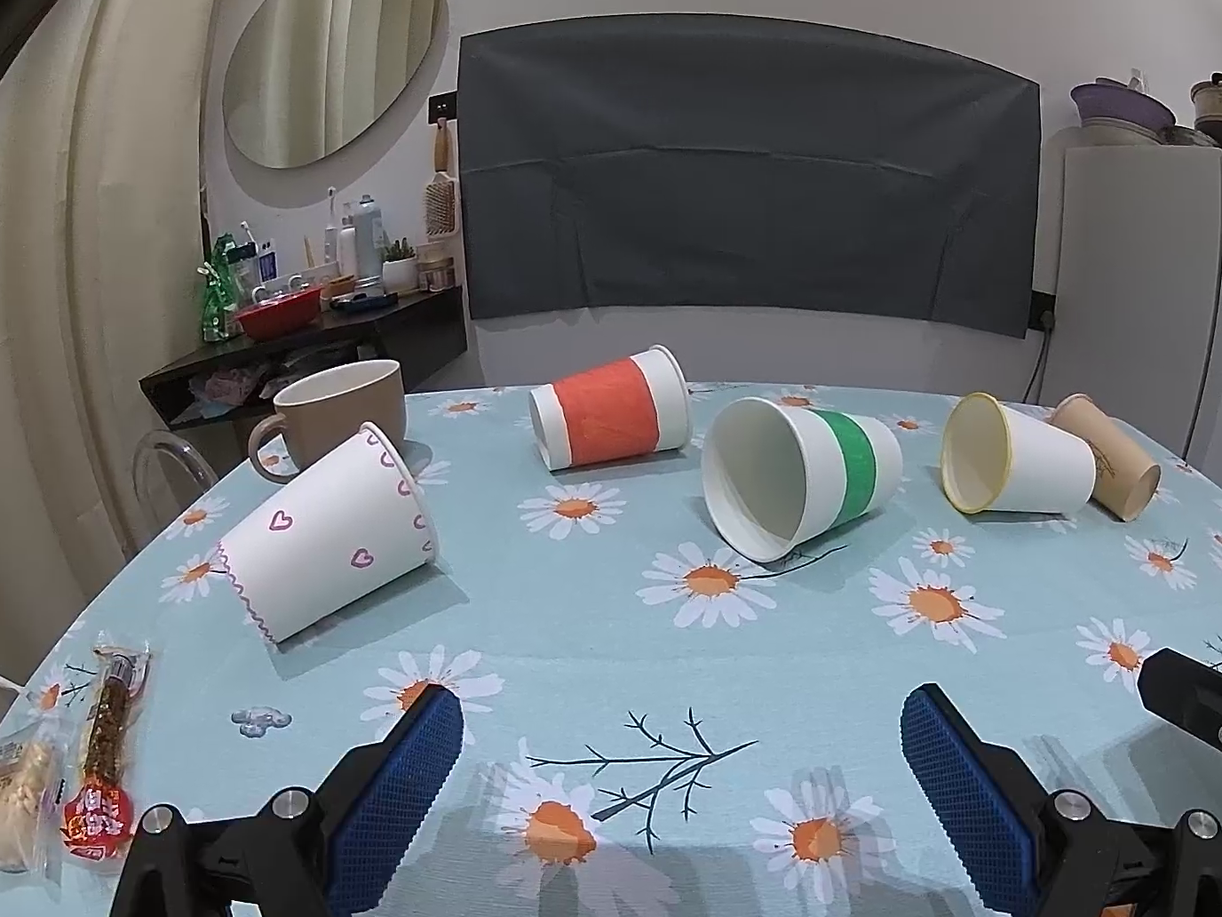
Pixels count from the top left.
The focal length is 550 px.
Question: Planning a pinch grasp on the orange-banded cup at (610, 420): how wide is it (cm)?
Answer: 6.1 centimeters, roughly.

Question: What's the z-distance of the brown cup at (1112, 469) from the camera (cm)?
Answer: I'd estimate 29.1 centimeters.

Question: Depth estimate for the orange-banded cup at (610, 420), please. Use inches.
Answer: Looks like 12.7 inches.

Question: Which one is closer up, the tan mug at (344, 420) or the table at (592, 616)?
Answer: Pretty sure it's the table.

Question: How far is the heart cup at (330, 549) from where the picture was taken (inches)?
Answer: The camera is 7.5 inches from the heart cup at (330, 549).

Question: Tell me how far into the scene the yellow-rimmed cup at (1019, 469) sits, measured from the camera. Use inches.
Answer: Close to 10.3 inches.

